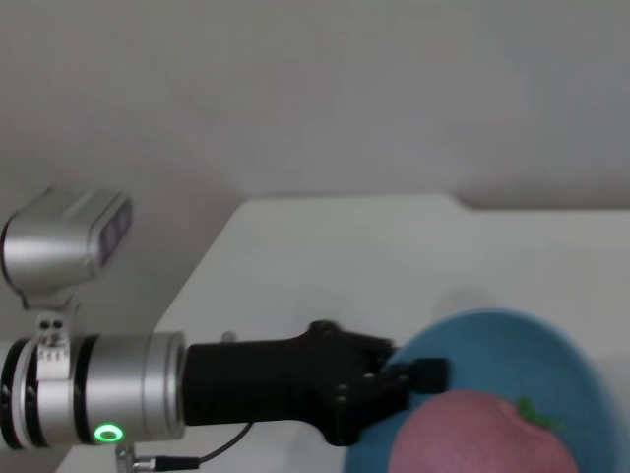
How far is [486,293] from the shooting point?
0.553 m

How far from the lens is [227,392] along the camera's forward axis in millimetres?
346

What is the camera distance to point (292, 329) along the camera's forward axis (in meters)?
0.619
